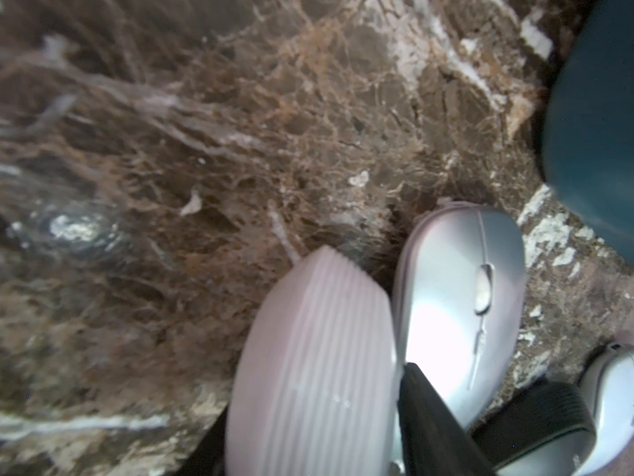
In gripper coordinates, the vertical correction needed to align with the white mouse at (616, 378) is 8.9 cm down.
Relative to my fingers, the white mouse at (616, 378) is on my right.
